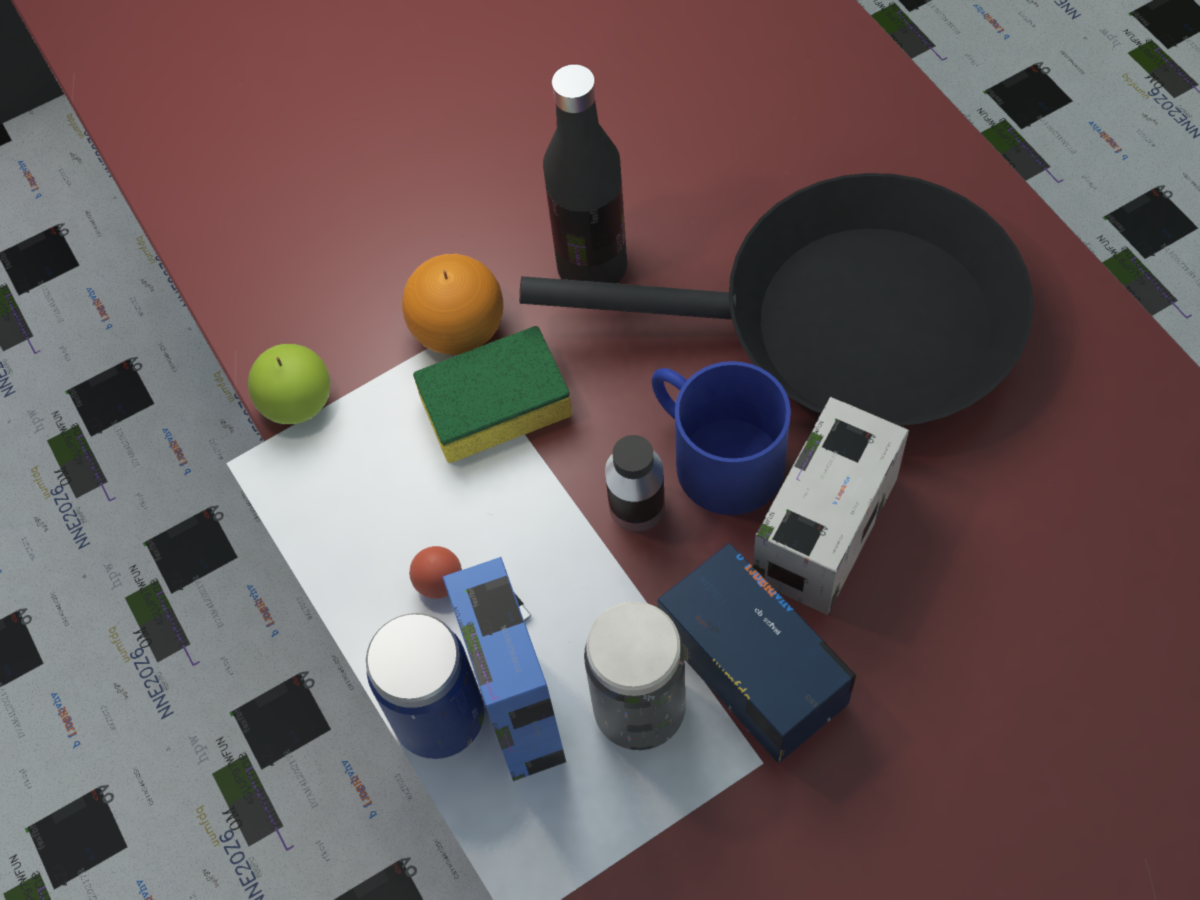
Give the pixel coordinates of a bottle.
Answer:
[584, 185]

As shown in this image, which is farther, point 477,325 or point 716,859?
point 477,325

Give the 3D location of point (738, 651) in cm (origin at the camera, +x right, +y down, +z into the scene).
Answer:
(9.7, 14.1, 110.9)

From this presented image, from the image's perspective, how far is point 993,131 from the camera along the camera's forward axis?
2402mm

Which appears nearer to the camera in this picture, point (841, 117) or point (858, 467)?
point (858, 467)

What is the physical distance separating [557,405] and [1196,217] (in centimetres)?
142.2

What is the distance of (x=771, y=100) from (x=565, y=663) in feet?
1.83

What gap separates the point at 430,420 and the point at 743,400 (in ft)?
0.81

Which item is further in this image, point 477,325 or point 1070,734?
point 477,325

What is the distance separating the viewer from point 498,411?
124.0cm

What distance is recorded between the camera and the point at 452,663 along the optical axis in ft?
3.45

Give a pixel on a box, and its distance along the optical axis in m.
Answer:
(506, 667), 1.004 m

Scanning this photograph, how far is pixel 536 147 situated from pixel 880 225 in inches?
12.23

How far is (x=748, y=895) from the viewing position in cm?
109.4

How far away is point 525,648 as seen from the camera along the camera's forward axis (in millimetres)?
1009

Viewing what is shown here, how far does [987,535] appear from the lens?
1.21m

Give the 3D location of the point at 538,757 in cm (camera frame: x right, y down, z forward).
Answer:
(-4.3, 21.6, 111.3)

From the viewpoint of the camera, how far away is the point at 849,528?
1.13 meters

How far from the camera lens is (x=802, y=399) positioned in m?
1.24
